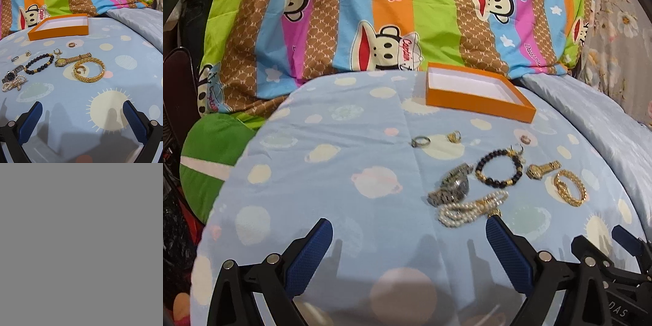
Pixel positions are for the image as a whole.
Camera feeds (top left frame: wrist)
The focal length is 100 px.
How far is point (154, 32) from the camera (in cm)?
24.1
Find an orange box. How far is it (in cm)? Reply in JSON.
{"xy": [58, 28], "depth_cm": 27.4}
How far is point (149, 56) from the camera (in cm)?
20.6
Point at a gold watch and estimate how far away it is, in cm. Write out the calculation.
Pixel: (72, 60)
Endpoints: (54, 63), (91, 56)
Apparent size = √((91 − 54)² + (63 − 56)²) = 38 px
Real size ≈ 7.9 cm
Distance = focal length × real size / apparent size = 100 × 7.9 / 38 = 20.8 cm
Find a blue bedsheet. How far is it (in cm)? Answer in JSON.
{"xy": [138, 56], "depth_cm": 20.5}
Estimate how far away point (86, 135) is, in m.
0.11
